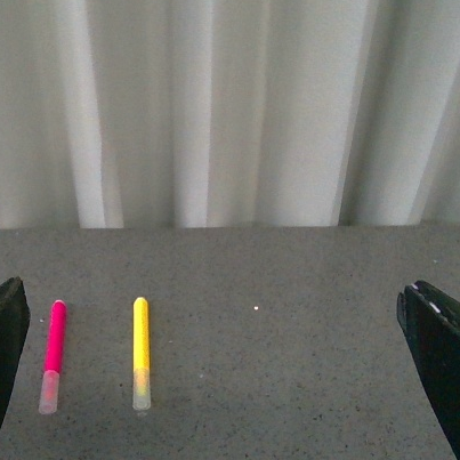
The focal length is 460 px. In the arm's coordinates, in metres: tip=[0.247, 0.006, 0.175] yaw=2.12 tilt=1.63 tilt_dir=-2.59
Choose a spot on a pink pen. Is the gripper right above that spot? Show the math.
Pink pen: at (53, 353)
Going straight down, the gripper lands: below the picture
Error right in the picture ~ -0.130 m
Error up in the picture ~ 0.239 m
Picture right, in the arm's axes = (cos(yaw), sin(yaw)) = (cos(2.12), sin(2.12)) = (-0.522, 0.853)
Picture up, in the arm's axes = (-sin(yaw), cos(yaw)) = (-0.853, -0.522)
Move = error right * picture right + error up * picture up = -0.130 * (-0.522, 0.853) + 0.239 * (-0.853, -0.522) = (-0.136, -0.236) m
New position = tip + move = (0.247, 0.006) + (-0.136, -0.236) = (0.111, -0.230) m
Distance to move = sqrt((-0.136)**2 + (-0.236)**2) = 0.272 m
Lined up (within 0.02 m)? 0.272 >= 0.02, so no
